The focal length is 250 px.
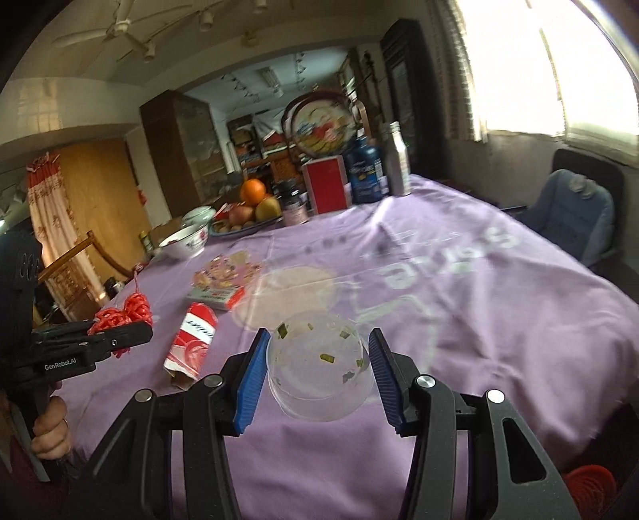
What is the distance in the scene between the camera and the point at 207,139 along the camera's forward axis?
2.64 metres

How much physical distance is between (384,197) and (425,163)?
1.35m

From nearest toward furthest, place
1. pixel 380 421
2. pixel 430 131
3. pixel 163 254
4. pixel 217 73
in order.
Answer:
1. pixel 380 421
2. pixel 163 254
3. pixel 430 131
4. pixel 217 73

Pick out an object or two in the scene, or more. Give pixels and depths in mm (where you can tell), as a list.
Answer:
- red mesh basket [589,486]
- fruit plate [247,224]: 648 mm
- flat box [215,294]: 355 mm
- clear plastic cup [319,370]
- white bowl [183,240]: 552 mm
- tabletop [479,320]: 209 mm

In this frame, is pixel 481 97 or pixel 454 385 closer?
pixel 454 385

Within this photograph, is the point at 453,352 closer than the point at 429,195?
Yes

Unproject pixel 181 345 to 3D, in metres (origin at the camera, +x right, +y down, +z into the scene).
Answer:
(-0.159, 0.082, 0.239)

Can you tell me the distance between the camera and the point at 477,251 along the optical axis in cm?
31.7

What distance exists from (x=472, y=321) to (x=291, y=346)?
18.7 centimetres

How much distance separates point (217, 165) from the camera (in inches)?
115.34

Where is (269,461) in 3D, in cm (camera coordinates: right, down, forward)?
(-3.6, 13.2, 13.3)

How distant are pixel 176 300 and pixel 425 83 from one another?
6.383ft

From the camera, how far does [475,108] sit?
886 mm

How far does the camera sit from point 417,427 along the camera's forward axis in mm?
61

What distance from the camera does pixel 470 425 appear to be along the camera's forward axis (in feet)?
0.19

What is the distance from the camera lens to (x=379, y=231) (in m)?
0.46

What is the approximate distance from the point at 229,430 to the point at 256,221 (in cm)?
64.8

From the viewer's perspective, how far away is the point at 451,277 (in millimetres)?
283
